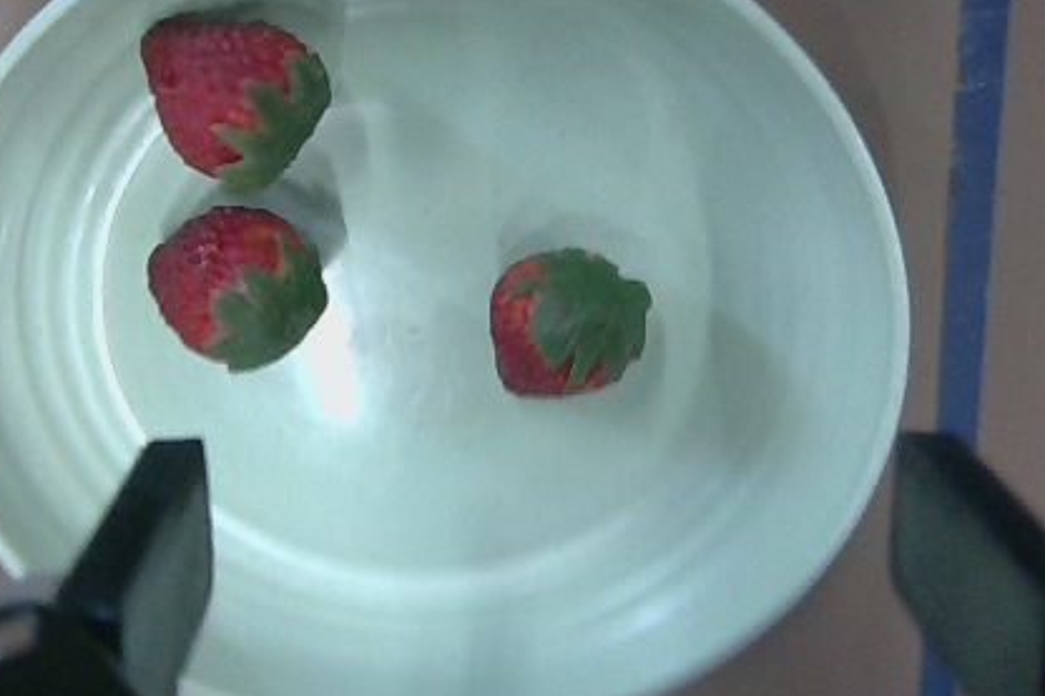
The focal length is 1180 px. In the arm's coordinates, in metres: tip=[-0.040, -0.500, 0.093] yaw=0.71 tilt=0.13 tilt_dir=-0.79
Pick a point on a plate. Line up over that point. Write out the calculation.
Plate: at (463, 566)
Going straight down, the gripper lands at: (527, 250)
Error right in the image ≈ -0.015 m
Error up in the image ≈ -0.086 m
Image right, in the arm's axes = (cos(yaw), sin(yaw)) = (cos(0.71), sin(0.71)) = (0.758, 0.652)
Image up, in the arm's axes = (-sin(yaw), cos(yaw)) = (-0.652, 0.758)
Move = error right × image right + error up × image up = -0.015 × (0.758, 0.652) + (-0.086) × (-0.652, 0.758) = (0.045, -0.075) m
Goal = tip + move = (-0.040, -0.500) + (0.045, -0.075) = (0.005, -0.575) m
Distance to move = √(0.045² + (-0.075)²) = 0.087 m
Lined up already (within 0.02 m)? 0.087 ≥ 0.02, so no
